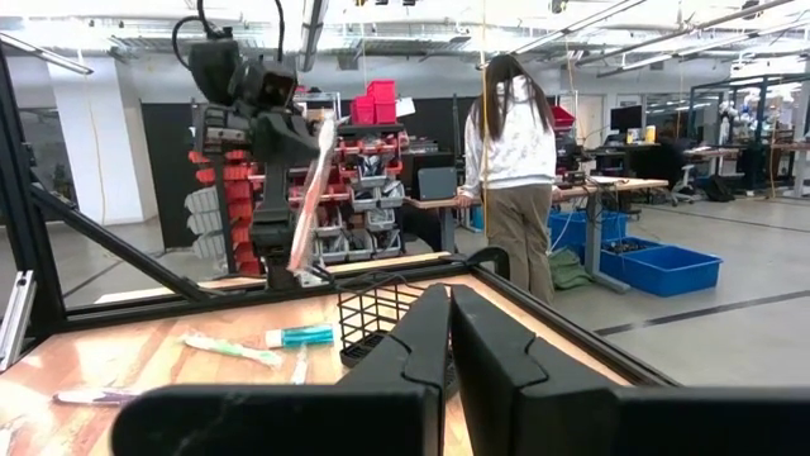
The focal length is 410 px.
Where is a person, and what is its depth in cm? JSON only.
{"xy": [514, 151], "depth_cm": 229.8}
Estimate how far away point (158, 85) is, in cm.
487.4
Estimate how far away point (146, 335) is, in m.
0.626
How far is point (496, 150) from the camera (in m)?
2.319
